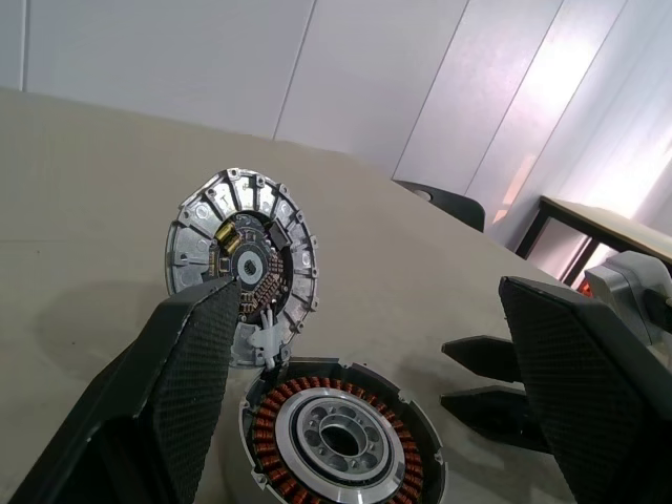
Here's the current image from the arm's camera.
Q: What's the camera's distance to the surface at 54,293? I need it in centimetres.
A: Maybe 22.4 centimetres.
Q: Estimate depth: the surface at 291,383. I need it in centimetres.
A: Looks like 19.8 centimetres.
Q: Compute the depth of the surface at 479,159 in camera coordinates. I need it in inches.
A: Approximately 48.3 inches.
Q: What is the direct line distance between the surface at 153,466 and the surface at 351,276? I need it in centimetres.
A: I'd say 31.9 centimetres.
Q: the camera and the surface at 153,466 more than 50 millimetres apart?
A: Yes
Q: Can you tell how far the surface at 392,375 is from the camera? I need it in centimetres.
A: The depth is 27.1 centimetres.
